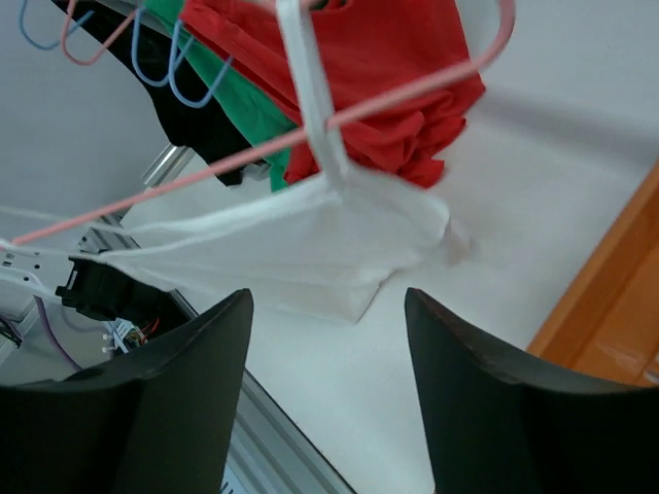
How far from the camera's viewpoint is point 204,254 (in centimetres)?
28.8

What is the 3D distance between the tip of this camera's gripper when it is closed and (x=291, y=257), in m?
0.151

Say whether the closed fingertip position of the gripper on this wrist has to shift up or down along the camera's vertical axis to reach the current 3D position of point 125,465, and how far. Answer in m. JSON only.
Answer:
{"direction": "down", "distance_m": 0.018}

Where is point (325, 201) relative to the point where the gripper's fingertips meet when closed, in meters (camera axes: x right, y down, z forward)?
(-0.001, -0.047, 0.085)

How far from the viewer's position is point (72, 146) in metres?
0.726

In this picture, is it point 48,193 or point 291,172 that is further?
point 48,193

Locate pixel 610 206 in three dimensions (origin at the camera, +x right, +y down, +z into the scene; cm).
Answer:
(29.0, -4.8, 41.2)

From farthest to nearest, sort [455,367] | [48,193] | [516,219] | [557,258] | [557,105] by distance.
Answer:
[48,193]
[557,105]
[516,219]
[557,258]
[455,367]

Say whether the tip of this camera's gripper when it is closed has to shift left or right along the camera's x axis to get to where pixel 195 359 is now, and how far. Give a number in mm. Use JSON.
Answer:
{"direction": "left", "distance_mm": 30}

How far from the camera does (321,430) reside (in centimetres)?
45.0

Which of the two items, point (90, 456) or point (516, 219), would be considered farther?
point (516, 219)

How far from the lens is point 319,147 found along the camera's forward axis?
18.4 centimetres

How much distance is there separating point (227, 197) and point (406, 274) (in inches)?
13.98

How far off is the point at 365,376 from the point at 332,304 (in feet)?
0.292

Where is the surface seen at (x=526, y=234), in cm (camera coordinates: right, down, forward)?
(21.5, -2.0, 43.8)

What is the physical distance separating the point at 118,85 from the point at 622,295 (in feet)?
2.683

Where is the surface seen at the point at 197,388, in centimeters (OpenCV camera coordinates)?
(-3.1, 3.2, 9.3)

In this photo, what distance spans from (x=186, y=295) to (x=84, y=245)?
343 millimetres

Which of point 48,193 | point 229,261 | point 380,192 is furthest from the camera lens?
point 48,193

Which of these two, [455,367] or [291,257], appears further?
[291,257]

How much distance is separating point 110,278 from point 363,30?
44.1 centimetres

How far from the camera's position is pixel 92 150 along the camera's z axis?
749mm

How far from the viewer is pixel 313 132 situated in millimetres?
174

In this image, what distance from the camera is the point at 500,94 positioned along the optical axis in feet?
1.716

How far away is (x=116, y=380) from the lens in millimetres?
68

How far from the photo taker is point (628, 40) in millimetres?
477

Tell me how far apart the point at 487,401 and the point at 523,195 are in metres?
0.438
